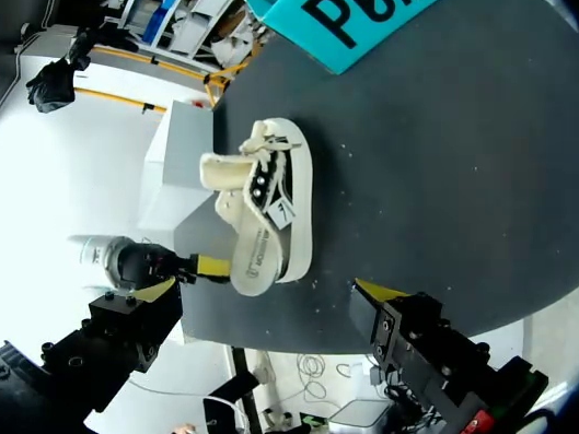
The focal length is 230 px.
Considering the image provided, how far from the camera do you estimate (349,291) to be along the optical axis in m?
0.270

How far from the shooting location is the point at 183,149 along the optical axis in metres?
0.541

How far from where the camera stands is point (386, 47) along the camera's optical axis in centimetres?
24.5

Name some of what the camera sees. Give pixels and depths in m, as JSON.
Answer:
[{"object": "shoe", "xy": [263, 200], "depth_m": 0.288}]

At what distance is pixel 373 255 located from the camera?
255 mm

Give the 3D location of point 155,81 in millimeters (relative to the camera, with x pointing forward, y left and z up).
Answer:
(1685, 1272, 1314)

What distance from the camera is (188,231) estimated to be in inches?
26.60

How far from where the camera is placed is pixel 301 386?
1.181 m

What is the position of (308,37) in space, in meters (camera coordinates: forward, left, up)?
(0.236, -0.031, 0.233)

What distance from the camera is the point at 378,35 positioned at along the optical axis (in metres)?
0.238

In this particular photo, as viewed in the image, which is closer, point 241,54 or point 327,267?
point 327,267

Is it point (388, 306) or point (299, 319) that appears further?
point (299, 319)

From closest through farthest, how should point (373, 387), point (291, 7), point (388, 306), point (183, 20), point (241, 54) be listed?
point (388, 306)
point (291, 7)
point (373, 387)
point (183, 20)
point (241, 54)

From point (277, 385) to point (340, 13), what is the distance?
72.21 inches

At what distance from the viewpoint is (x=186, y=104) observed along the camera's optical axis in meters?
0.586

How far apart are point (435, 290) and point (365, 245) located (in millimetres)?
101

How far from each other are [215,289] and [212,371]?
143.6 cm

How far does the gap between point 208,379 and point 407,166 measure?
1.898 meters
